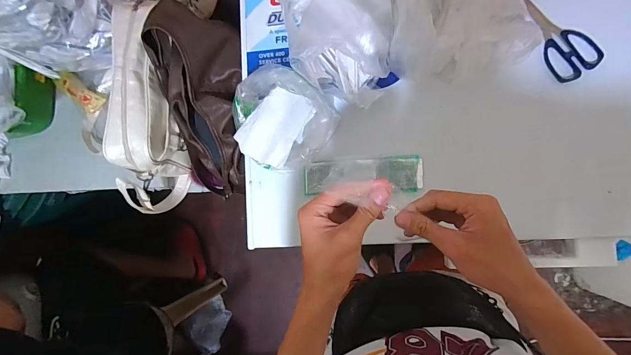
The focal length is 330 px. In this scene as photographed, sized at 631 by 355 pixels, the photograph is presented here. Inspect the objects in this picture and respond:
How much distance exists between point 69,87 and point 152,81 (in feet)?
1.236

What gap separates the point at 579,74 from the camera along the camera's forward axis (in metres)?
0.526

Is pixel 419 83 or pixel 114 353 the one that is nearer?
pixel 419 83

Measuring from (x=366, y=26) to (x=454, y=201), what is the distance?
30.6 centimetres

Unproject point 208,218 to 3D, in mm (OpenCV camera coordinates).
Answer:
(-482, 181, 1473)

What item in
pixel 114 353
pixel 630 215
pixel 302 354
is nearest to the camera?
pixel 302 354

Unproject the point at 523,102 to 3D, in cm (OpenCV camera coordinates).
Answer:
(34.8, -12.5, 54.5)

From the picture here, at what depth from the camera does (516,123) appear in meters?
0.549

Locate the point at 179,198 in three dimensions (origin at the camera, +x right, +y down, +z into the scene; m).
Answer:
(-0.315, 0.049, 0.764)

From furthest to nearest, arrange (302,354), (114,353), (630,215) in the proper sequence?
1. (114,353)
2. (630,215)
3. (302,354)

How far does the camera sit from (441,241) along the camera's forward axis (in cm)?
32.2

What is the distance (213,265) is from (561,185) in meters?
1.321

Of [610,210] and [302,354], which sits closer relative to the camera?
[302,354]

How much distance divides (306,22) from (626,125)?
53.1 cm

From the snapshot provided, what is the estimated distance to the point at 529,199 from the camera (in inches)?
21.61

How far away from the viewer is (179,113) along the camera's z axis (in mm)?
620

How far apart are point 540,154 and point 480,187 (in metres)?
0.106

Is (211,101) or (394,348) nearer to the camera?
(394,348)

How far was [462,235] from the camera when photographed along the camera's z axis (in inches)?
12.39

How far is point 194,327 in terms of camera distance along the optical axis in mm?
1342

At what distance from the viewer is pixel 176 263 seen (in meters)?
1.352

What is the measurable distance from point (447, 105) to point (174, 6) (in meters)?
0.493

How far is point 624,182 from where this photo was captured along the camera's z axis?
1.709 ft
